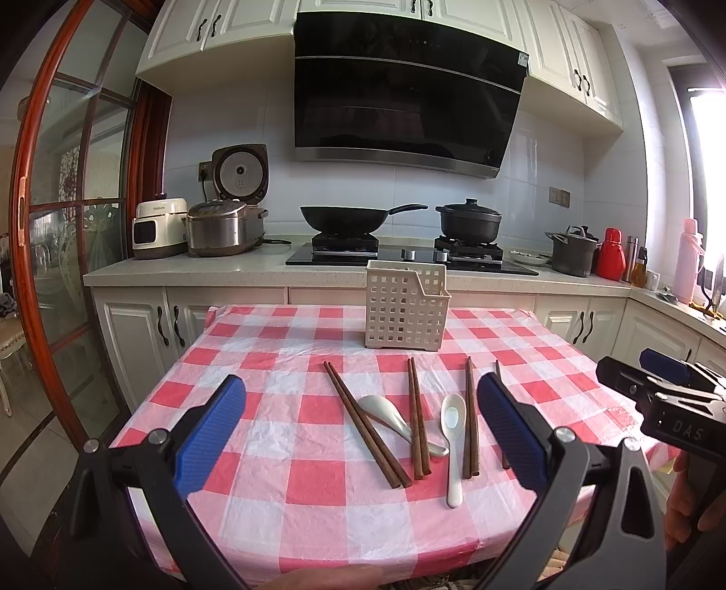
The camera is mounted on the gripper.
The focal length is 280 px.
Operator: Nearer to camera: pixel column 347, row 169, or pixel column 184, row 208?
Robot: pixel column 184, row 208
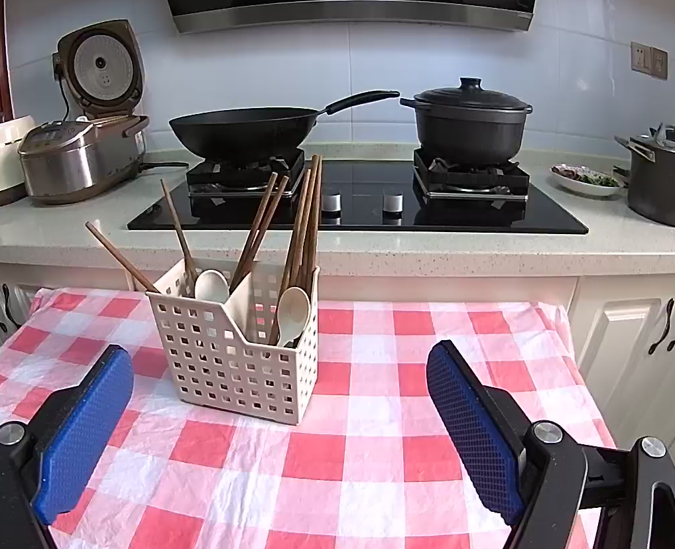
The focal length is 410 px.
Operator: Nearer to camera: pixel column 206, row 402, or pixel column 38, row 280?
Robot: pixel column 206, row 402
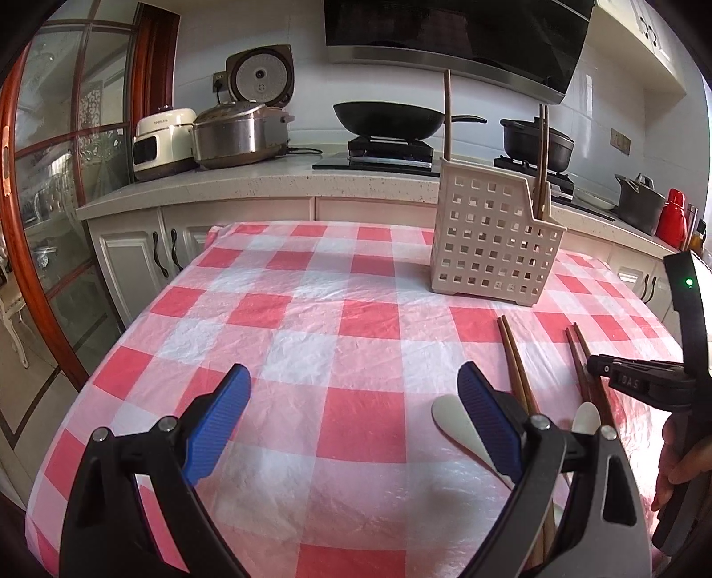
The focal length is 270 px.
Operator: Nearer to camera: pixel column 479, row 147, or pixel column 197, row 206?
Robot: pixel column 197, row 206
